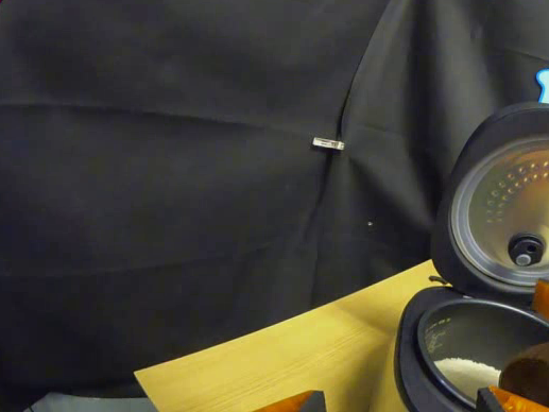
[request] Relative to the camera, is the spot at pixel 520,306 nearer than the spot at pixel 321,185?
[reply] Yes
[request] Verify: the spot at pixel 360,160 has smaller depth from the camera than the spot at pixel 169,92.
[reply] No
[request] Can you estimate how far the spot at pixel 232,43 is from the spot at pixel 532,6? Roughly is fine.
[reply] The straight-line distance between the spot at pixel 532,6 and the spot at pixel 232,43 is 81 cm.
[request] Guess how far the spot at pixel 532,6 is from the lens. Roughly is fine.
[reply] The distance from the camera to the spot at pixel 532,6 is 59 cm.
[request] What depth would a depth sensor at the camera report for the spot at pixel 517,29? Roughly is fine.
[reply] The scene depth at the spot at pixel 517,29 is 64 cm.
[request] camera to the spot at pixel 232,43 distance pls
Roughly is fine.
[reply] The depth of the spot at pixel 232,43 is 70 cm.
